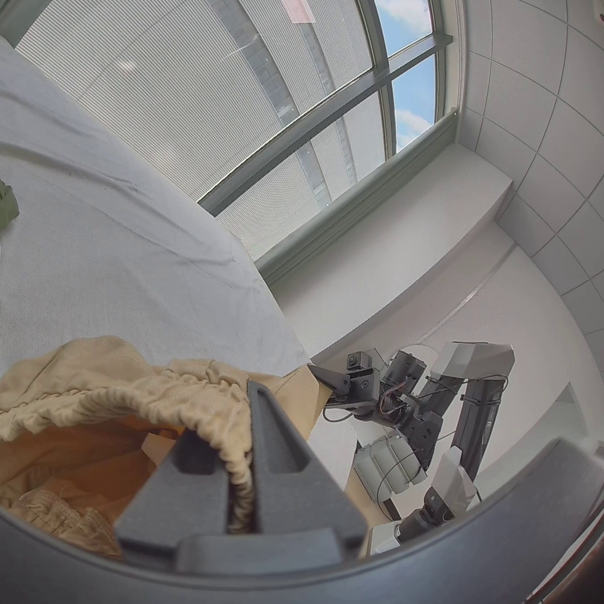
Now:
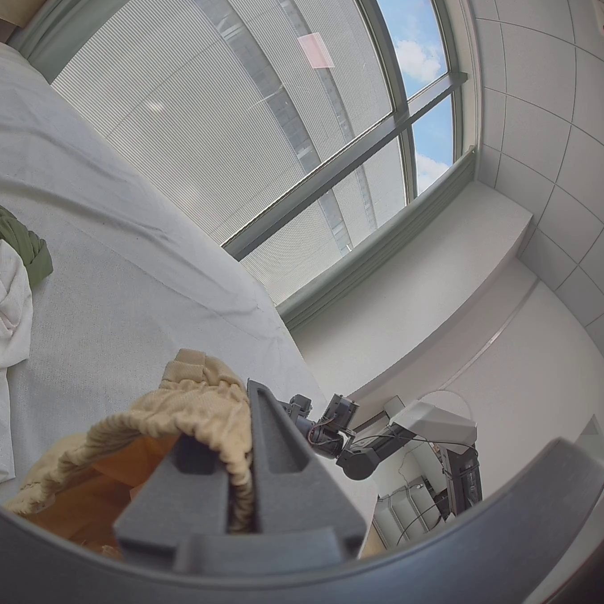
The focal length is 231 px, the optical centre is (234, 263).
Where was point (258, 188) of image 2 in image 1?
[233, 141]
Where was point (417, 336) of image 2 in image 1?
[394, 290]
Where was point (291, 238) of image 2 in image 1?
[267, 193]
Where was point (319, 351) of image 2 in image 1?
[297, 303]
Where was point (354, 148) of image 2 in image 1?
[332, 101]
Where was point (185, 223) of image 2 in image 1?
[157, 177]
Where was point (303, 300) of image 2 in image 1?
[280, 254]
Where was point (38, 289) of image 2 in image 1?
[5, 231]
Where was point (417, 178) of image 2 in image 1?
[396, 135]
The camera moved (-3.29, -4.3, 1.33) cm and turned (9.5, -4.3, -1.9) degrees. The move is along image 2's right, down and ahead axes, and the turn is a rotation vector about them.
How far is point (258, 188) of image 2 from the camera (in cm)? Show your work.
In image 1: (233, 141)
Lens distortion: too large to triangulate
Depth ≈ 136.6 cm
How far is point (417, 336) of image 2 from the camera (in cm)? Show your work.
In image 1: (394, 290)
Lens distortion: too large to triangulate
Depth ≈ 152.8 cm
